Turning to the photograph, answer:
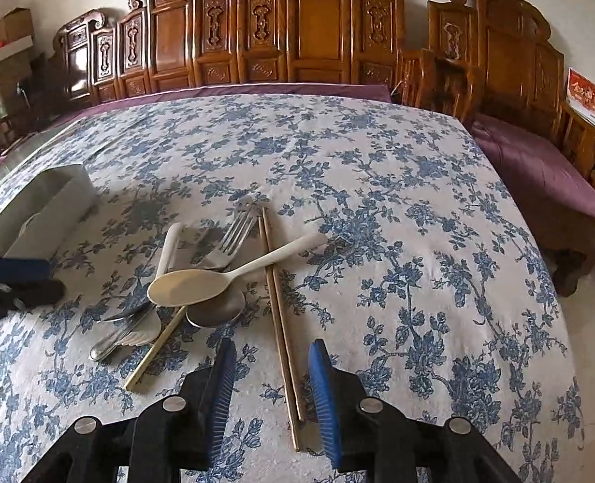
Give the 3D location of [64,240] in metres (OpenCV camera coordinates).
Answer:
(-0.275, -0.010, 0.275)

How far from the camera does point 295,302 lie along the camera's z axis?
0.217 metres

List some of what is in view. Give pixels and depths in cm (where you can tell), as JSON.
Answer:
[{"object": "purple cushion", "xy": [535, 162]}, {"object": "purple underlayer", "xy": [274, 90]}, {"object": "fork", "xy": [233, 234], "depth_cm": 27.2}, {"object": "brown chopsticks", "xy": [279, 316], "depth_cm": 20.6}, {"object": "red card", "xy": [586, 96]}, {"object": "cream spoon", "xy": [196, 285], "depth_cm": 21.0}]

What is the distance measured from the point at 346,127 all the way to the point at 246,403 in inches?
16.91

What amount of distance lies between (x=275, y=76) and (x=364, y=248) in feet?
3.764

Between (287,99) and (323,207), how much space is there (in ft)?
1.279

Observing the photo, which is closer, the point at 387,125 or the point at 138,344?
the point at 138,344

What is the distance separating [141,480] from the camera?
0.136ft

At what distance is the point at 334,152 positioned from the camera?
392 millimetres

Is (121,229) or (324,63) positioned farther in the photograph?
(324,63)

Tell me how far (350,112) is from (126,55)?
4.542 ft

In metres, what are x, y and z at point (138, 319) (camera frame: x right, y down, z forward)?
(-0.122, 0.059, 0.201)

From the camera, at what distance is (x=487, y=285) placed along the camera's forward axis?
0.228 m

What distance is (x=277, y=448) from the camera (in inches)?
5.53

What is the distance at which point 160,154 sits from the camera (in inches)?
16.30

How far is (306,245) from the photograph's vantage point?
250mm

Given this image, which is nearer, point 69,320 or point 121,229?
point 69,320

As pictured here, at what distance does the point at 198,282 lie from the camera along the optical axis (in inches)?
8.34
